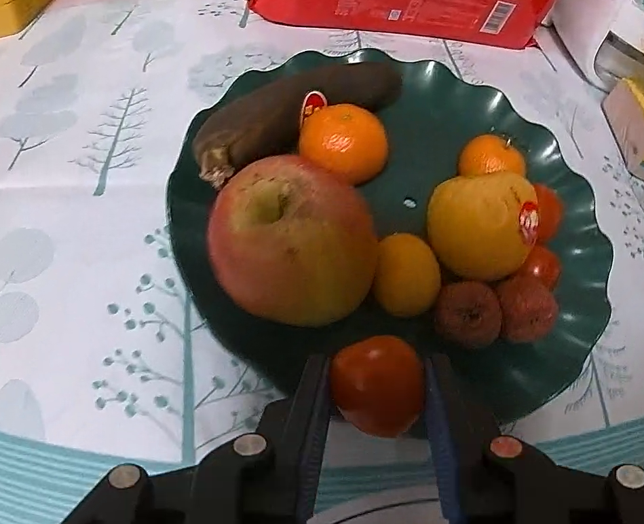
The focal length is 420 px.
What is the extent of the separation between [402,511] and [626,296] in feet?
0.650

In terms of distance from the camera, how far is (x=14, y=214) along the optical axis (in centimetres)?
19.7

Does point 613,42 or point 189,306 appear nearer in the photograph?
point 189,306

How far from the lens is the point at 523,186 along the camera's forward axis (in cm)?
17.2

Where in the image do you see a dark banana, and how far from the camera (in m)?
[292,108], 0.209 m

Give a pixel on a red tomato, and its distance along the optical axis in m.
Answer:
[377, 383], 0.111 m

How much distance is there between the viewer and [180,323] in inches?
7.18

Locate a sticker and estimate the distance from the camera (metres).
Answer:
(529, 223), 0.167 metres

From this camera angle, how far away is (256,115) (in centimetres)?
19.6

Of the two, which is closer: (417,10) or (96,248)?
(96,248)

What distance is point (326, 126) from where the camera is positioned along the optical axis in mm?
202

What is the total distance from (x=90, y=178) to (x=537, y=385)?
0.261m

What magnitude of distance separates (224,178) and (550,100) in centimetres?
31.6

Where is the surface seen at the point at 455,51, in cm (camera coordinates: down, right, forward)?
(-19.4, 11.8, 33.5)

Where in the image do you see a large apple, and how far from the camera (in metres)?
[292, 240], 0.138 metres

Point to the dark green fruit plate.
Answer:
(564,346)

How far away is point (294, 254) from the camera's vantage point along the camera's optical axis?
0.452ft

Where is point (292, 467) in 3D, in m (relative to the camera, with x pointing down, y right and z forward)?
(0.038, -0.006, 0.071)

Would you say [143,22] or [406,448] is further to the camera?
[143,22]

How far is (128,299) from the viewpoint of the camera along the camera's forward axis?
0.184 metres

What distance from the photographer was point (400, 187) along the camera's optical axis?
229mm

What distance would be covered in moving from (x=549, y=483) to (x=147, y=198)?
0.219 m
